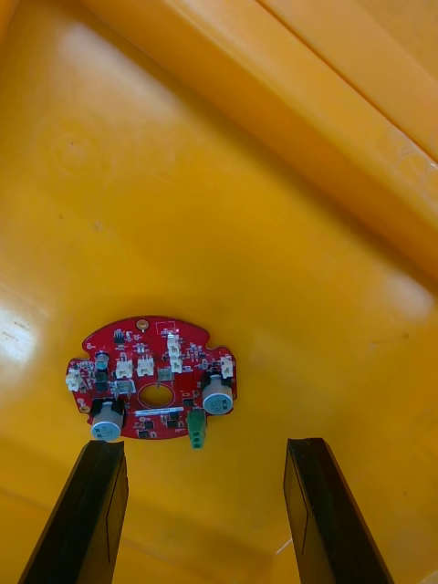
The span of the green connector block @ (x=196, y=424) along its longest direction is 2 centimeters.
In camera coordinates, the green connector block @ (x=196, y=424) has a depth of 20 centimeters.
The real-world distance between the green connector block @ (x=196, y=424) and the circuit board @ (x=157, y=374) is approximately 4 centimeters.
